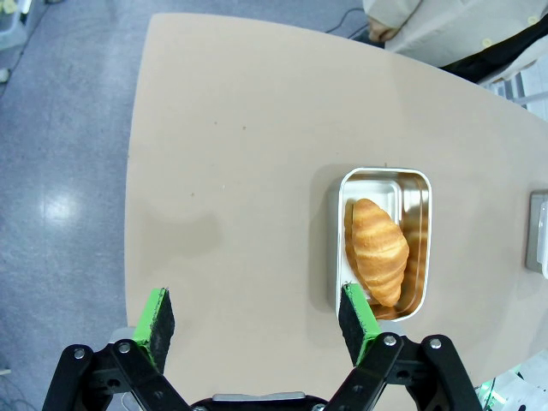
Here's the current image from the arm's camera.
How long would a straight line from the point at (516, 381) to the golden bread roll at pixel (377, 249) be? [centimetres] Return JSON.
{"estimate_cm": 87.4}
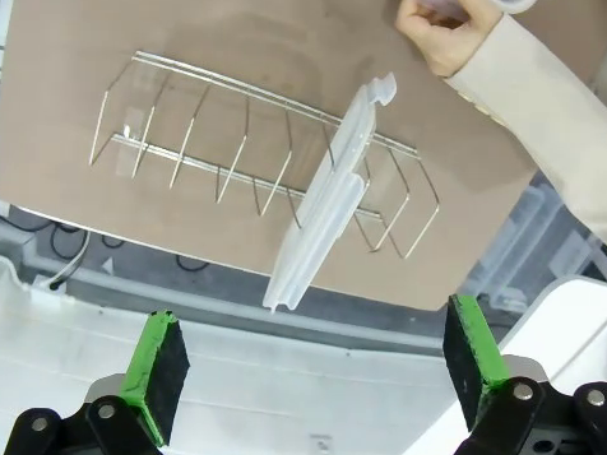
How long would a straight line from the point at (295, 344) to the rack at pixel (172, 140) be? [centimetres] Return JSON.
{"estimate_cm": 151.6}
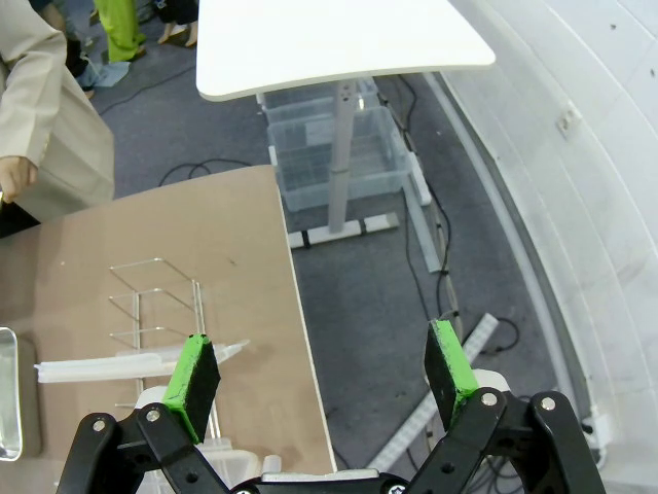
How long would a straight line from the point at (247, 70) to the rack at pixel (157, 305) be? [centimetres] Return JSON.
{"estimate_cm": 44.3}
